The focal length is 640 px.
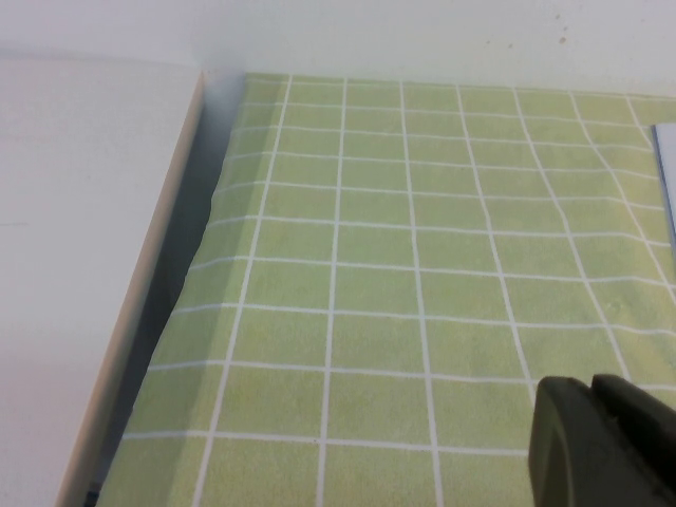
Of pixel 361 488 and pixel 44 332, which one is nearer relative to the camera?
pixel 361 488

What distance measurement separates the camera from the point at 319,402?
0.296 metres

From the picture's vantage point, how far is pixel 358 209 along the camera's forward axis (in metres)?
0.416

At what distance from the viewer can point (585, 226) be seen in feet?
1.350

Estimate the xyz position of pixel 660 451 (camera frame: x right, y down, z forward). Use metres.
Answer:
(0.044, 0.025, 0.086)

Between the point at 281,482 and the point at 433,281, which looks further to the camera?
the point at 433,281

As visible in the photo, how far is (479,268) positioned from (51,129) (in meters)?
0.330

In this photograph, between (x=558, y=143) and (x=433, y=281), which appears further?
(x=558, y=143)

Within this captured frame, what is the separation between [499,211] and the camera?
420 mm

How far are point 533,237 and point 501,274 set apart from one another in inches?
1.81

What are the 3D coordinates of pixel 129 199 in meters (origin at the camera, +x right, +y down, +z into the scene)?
(-0.133, -0.041, 0.417)

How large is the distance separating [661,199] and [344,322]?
25.2cm

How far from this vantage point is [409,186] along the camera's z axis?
17.31 inches

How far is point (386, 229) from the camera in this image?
0.400 metres

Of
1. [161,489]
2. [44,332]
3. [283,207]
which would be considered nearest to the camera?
[161,489]

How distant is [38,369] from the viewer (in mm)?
308

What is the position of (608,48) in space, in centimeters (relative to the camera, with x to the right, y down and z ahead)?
(23.2, -18.1, 54.3)

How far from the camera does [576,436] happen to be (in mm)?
88

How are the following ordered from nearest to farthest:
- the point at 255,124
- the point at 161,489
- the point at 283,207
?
the point at 161,489
the point at 283,207
the point at 255,124

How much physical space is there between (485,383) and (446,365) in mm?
20

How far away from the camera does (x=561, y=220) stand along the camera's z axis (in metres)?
0.416

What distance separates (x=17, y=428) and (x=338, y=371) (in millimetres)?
146

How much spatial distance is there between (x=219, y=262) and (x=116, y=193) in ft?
0.332
